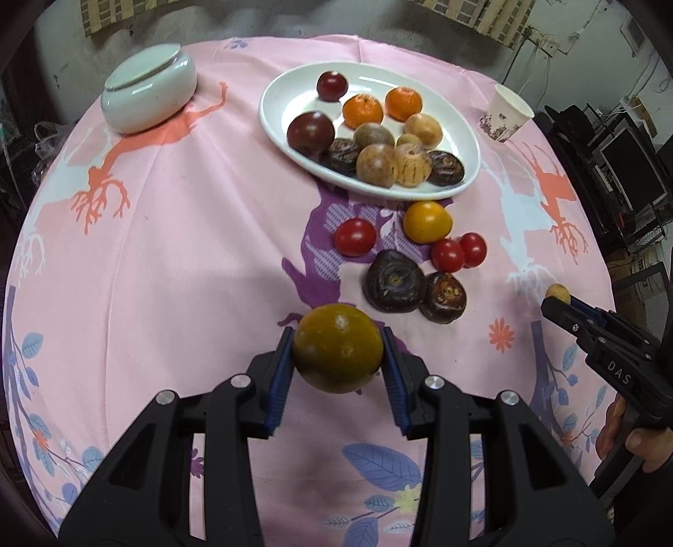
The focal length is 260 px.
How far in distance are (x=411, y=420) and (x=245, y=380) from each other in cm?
5.5

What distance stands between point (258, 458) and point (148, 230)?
0.667ft

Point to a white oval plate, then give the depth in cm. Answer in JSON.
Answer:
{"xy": [421, 86], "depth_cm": 29.2}

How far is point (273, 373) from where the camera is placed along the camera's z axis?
0.280 ft

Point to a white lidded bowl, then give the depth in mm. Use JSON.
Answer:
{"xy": [149, 95], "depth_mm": 185}

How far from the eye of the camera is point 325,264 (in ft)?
0.659

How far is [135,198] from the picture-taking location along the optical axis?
7.42 inches

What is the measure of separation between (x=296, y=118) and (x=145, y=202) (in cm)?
15.9

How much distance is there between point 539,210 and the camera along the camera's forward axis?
27.4 centimetres

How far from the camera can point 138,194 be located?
0.625 ft

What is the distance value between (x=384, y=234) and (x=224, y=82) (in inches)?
11.63

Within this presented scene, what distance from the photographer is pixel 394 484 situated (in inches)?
5.67

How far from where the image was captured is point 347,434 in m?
0.157

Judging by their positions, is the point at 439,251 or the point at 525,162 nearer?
the point at 439,251

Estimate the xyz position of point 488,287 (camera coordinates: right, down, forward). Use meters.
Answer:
(0.149, 0.019, 0.222)

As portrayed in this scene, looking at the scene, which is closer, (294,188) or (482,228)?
(294,188)

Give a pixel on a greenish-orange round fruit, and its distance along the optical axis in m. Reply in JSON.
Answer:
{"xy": [337, 347], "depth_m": 0.094}

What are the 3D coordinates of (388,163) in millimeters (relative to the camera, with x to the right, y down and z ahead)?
(41, -82, 190)

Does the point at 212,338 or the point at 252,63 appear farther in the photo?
the point at 252,63

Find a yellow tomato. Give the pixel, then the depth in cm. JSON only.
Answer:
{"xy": [427, 222], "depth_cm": 19.8}

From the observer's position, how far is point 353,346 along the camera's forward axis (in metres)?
0.095
